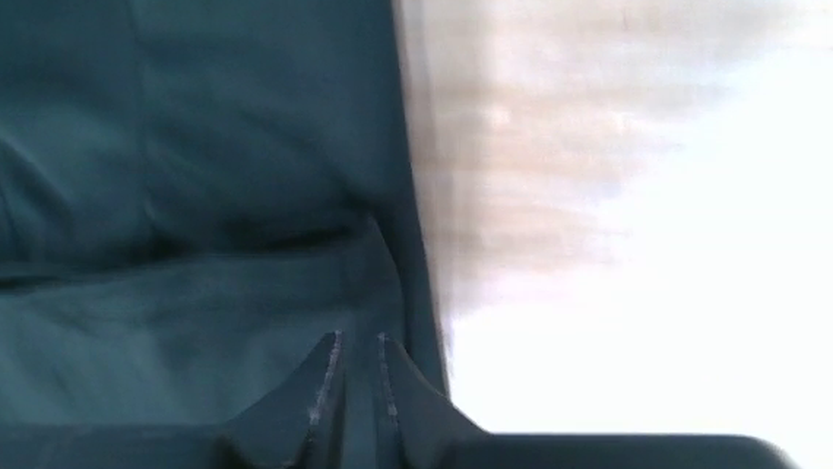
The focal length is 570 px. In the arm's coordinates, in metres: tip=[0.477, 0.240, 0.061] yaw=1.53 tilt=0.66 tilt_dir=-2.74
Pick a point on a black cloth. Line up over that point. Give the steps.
Black cloth: pixel (155, 184)
Going straight down, the gripper lands at: (392, 307)
Gap right in the image: about -0.083 m
Gap up in the image: about 0.036 m
Image right, in the arm's axes = (cos(yaw), sin(yaw)) = (cos(1.53), sin(1.53)) = (0.041, 0.999)
Image up, in the arm's axes = (-sin(yaw), cos(yaw)) = (-0.999, 0.041)
Move = gap right * image right + gap up * image up = -0.083 * (0.041, 0.999) + 0.036 * (-0.999, 0.041) = (-0.039, -0.081) m
Target = tip + move = (0.477, 0.240) + (-0.039, -0.081) = (0.438, 0.159) m
Distance to move = sqrt((-0.039)^2 + (-0.081)^2) = 0.090 m
Lined up before moving (within 0.02 m)? 0.090 >= 0.02, so no
